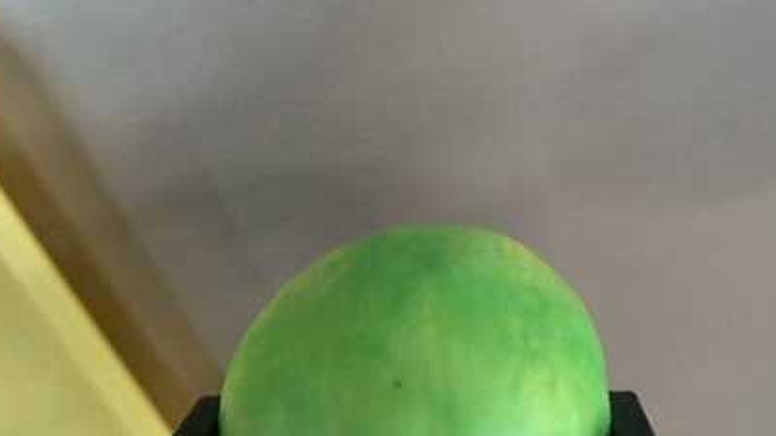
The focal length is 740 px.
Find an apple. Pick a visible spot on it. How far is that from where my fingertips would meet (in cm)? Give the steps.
Where the fingertips would meet: at (418, 417), depth ≈ 16.4 cm
Apple: at (417, 412), depth ≈ 12.1 cm
Forward = object depth − fingertip depth = 12.1 − 16.4 = -4.3 cm
Right of the fingertips ≈ 0.3 cm
Down from the fingertips ≈ -1.7 cm
Distance = √(forward² + right² + down²) = √((-4.3)² + 0.3² + (-1.7)²) = 4.6 cm
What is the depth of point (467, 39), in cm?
26.4
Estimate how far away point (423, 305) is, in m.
0.133
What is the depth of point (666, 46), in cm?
26.5
